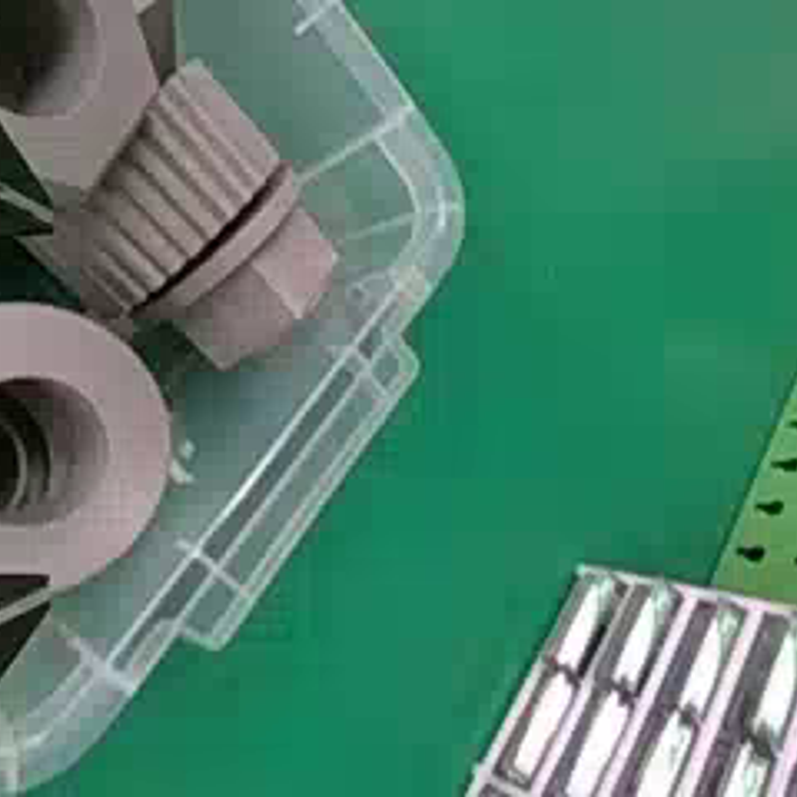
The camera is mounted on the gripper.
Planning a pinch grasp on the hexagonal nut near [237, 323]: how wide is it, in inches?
About 1.3 inches, judging by the image.

